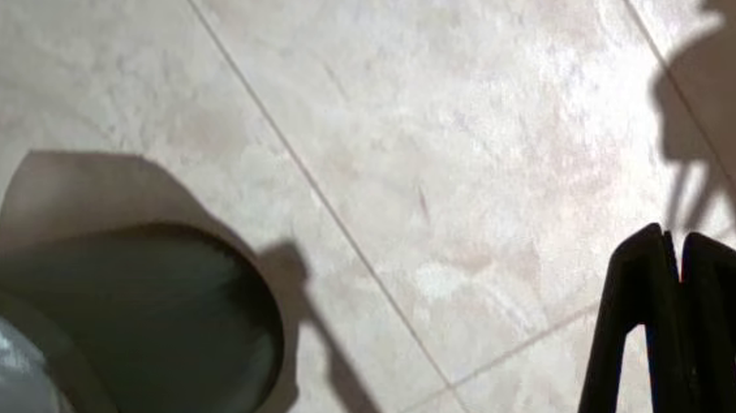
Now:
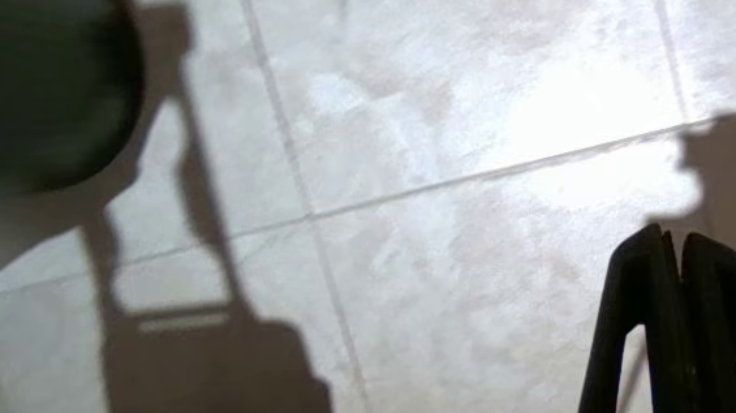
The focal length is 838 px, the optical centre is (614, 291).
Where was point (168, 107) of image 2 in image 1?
[305, 329]
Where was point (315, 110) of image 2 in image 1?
[427, 297]
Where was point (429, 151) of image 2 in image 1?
[532, 304]
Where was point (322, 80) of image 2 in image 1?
[424, 271]
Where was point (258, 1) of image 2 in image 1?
[353, 223]
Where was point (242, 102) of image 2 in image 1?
[364, 308]
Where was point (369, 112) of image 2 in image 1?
[472, 286]
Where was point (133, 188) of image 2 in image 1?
[298, 403]
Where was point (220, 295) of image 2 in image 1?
out of view
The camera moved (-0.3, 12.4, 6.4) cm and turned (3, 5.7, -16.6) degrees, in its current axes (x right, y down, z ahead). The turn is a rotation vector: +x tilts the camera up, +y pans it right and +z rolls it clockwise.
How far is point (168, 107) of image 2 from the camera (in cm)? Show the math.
Match in image 1: (305, 329)
Lens distortion: small
With the camera's turn undone = (305, 329) rotated by (-3, -5.7, 16.6) degrees = (203, 269)
Disparity in y = 269 - 107 = 162 px
Pixels from centre = 269 - 291 = -22 px
Depth = (focal length * move down - pixels from centre * move ahead) / disparity = (838 * 12.4 - (-22) * 6.4) / 162 = (10391.2 - (-140.8)) / 162 = 10532 / 162 = 65.0 cm
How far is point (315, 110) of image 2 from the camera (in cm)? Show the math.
Match in image 1: (427, 297)
Lens distortion: small
With the camera's turn undone = (427, 297) rotated by (-3, -5.7, 16.6) degrees = (338, 274)
Disparity in y = 274 - 110 = 164 px
Pixels from centre = 274 - 291 = -17 px
Depth = (focal length * move down - pixels from centre * move ahead) / disparity = (838 * 12.4 - (-17) * 6.4) / 164 = (10391.2 - (-108.8)) / 164 = 10500 / 164 = 64.0 cm
